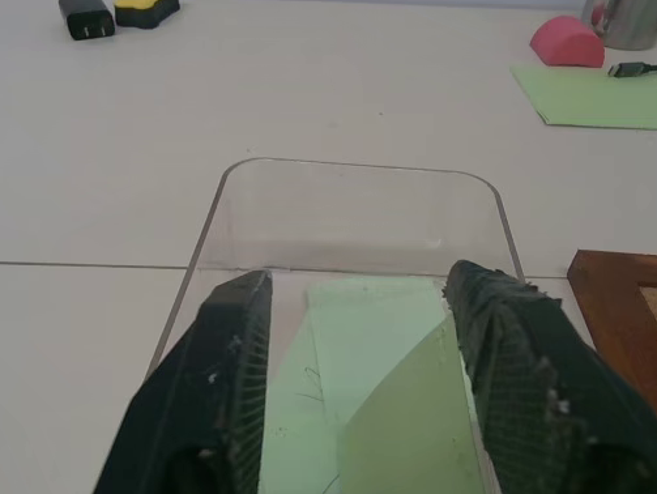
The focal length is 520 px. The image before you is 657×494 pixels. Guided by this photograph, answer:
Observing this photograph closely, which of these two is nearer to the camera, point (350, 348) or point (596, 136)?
point (350, 348)

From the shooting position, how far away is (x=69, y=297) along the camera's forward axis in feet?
0.73

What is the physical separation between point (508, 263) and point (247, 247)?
13.0 centimetres

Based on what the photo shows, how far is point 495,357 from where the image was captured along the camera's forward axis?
0.260ft

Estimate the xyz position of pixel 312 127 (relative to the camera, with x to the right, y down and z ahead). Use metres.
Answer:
(-0.011, -0.083, 0.354)

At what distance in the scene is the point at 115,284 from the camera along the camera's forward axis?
0.23 metres

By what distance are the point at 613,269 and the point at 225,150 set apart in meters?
0.23

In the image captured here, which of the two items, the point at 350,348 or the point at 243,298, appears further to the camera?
the point at 350,348

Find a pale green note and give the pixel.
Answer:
(406, 428)

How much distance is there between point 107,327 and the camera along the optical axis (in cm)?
20.9

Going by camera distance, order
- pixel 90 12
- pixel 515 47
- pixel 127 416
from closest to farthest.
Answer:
pixel 127 416
pixel 90 12
pixel 515 47

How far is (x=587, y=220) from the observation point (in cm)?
28.3

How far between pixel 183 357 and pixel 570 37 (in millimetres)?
497

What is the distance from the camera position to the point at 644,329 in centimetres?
20.9

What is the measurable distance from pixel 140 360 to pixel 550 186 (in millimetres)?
247

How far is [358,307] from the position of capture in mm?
223

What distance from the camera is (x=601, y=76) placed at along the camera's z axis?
463 mm

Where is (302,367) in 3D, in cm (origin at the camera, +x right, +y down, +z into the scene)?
(-1.0, 4.6, 19.5)
